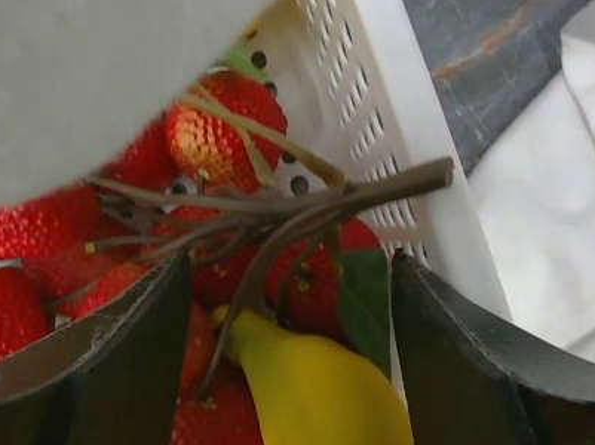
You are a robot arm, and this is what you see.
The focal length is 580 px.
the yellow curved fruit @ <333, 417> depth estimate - 12.4 centimeters
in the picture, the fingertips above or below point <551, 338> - above
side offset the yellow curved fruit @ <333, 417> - 0.9 centimeters to the right
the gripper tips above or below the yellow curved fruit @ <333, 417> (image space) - above
